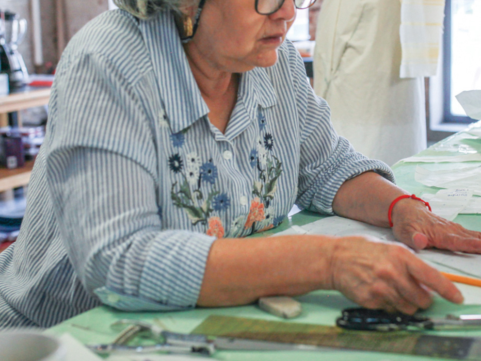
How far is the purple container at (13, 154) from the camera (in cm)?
373.8
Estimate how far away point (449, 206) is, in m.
1.389
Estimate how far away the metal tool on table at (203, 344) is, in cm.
78.2
